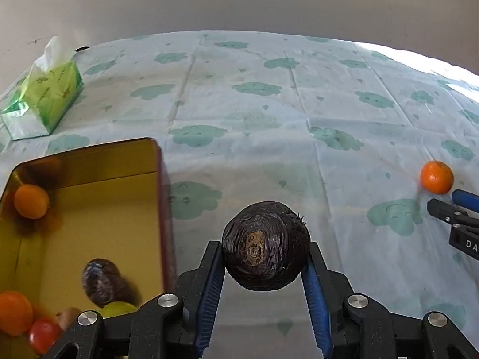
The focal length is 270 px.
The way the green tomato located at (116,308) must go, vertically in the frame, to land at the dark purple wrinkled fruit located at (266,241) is up.
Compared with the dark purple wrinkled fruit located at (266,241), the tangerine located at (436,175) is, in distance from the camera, farther.
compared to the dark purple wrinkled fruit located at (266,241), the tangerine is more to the right in this shot.
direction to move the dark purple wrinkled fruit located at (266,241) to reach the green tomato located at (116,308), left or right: left
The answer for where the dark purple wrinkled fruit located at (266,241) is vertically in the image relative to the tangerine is down.
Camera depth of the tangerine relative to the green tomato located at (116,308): farther.
